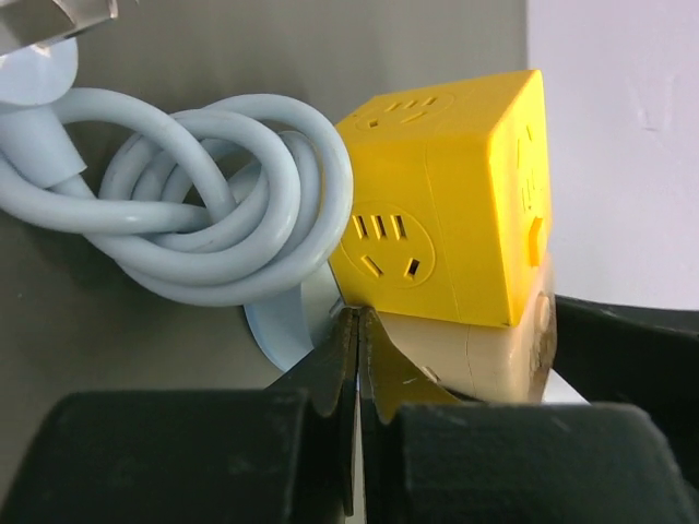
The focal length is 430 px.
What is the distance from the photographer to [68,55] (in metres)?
0.081

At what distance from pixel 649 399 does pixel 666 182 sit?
411 millimetres

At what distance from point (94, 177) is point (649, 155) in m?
0.557

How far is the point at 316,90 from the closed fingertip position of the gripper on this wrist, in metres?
0.097

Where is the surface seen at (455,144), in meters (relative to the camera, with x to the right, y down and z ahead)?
(0.024, -0.028, 0.101)

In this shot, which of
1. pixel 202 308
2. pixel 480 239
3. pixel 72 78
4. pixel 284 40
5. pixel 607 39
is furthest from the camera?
pixel 607 39

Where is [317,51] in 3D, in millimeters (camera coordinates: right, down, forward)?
(-16, -88, 176)

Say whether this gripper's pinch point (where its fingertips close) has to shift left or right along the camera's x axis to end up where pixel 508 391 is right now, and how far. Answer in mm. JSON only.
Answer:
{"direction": "right", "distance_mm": 47}

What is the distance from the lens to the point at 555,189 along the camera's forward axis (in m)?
0.548

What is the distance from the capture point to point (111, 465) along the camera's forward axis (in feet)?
0.100

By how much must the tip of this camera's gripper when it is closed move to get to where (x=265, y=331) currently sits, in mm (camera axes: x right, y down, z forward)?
(-33, 6, 5)

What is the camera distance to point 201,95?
0.433ft

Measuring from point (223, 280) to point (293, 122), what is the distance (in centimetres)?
4.6

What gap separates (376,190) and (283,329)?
0.201ft

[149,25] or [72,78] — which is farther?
[149,25]

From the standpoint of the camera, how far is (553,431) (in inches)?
1.25

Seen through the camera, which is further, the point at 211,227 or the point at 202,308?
the point at 202,308

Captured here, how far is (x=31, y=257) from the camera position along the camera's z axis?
0.098m

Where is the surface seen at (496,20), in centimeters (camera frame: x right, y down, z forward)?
(12.4, -21.3, 37.2)

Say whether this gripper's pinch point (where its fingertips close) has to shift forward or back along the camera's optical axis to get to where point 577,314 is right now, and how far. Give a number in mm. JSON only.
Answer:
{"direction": "forward", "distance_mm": 27}

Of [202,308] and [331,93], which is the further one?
[331,93]

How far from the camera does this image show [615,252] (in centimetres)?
53.7

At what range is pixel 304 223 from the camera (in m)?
0.105

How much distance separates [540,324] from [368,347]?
7.2cm

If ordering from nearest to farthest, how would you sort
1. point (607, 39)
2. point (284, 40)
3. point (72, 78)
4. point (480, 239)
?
point (72, 78) < point (480, 239) < point (284, 40) < point (607, 39)

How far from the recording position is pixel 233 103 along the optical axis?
114mm

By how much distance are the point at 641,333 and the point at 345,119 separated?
138 millimetres
